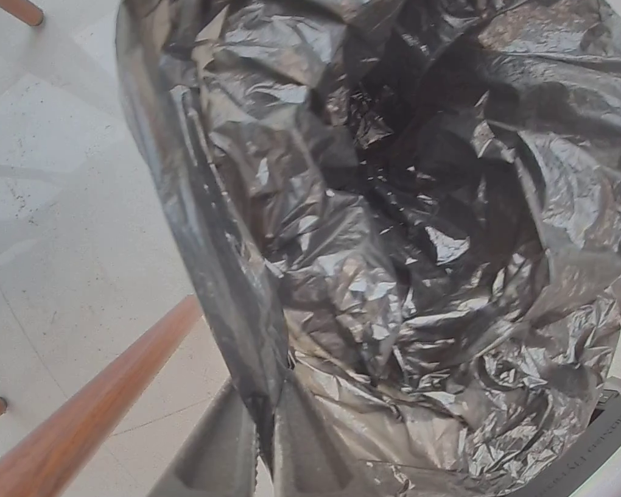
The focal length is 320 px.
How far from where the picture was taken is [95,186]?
0.300 meters

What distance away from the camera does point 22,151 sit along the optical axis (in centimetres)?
27.5

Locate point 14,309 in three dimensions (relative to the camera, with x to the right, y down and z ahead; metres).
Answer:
(-0.380, 0.094, 0.304)

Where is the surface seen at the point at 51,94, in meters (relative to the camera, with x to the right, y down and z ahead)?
(-0.307, -0.180, 0.270)

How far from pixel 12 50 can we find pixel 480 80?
0.511 meters

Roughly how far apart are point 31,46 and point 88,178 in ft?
0.676

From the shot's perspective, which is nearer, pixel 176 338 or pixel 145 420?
pixel 176 338

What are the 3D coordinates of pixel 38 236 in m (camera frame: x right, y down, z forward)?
(-0.327, -0.006, 0.296)

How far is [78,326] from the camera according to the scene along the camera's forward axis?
1.058 ft

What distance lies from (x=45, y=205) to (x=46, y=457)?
325 millimetres

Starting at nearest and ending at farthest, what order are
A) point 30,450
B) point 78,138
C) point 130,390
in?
point 30,450, point 130,390, point 78,138

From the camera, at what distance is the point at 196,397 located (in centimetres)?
36.1

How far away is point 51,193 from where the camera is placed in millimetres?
292

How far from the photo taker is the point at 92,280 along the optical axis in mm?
317

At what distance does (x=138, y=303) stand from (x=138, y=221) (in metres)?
0.097

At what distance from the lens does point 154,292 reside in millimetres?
332

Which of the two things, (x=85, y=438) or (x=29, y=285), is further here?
(x=29, y=285)

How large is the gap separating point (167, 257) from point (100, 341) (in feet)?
0.473

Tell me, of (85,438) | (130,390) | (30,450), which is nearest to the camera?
(30,450)

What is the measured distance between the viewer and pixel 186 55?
0.273ft

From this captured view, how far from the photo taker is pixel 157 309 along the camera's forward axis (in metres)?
0.336

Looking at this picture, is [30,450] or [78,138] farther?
[78,138]

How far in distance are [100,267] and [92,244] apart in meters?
0.028
